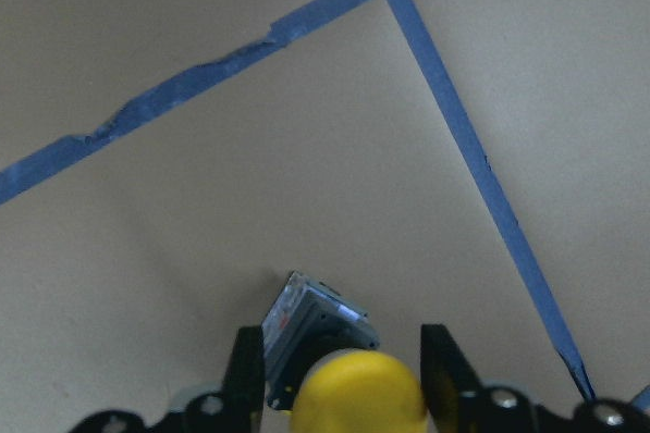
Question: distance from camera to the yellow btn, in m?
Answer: 0.134

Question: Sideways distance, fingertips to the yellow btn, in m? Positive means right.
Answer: +0.003

